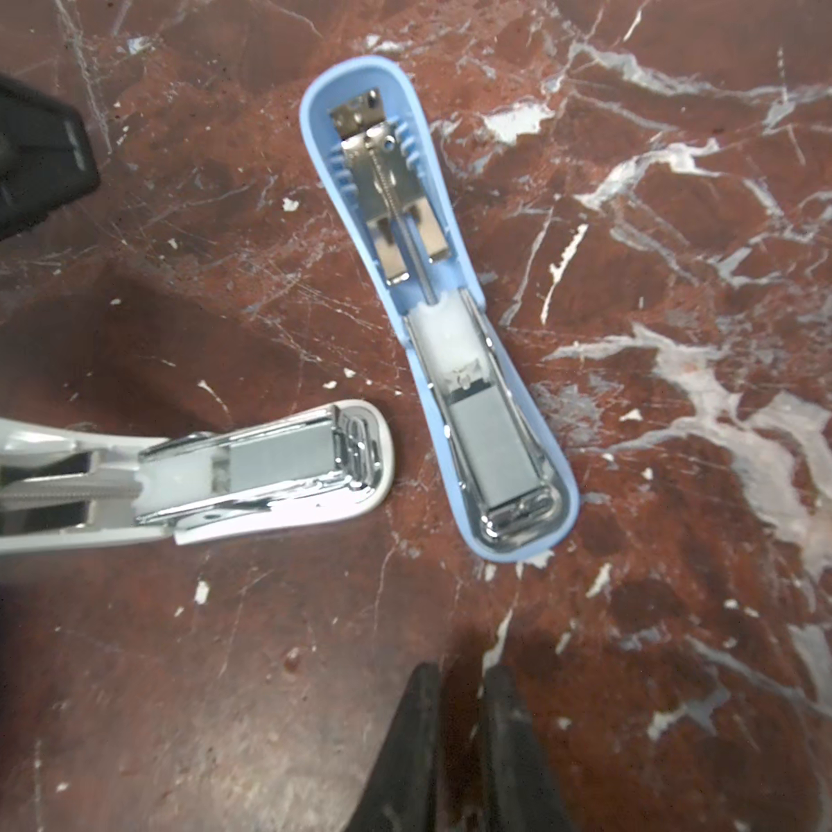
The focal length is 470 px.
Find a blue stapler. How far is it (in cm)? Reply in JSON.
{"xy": [510, 487], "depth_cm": 9.9}
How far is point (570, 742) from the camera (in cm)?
9.6
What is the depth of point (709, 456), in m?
0.109
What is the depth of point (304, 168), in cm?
16.0
